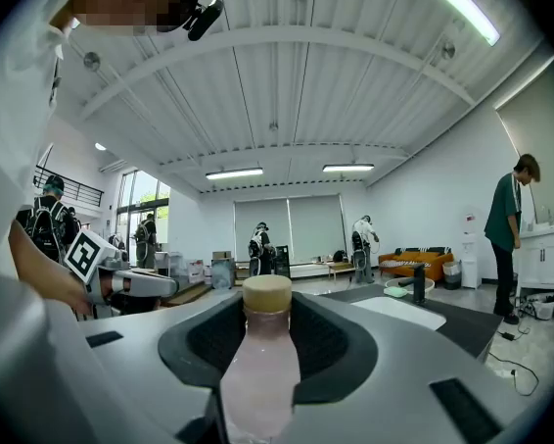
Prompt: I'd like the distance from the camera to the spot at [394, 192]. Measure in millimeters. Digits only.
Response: 3521

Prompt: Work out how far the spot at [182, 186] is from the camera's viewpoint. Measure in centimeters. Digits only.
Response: 359.3

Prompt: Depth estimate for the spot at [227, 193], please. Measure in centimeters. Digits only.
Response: 470.8

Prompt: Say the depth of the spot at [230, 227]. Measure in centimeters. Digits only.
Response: 460.8

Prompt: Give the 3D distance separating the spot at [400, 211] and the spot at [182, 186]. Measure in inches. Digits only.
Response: 236.3

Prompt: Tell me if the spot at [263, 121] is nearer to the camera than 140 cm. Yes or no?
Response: No

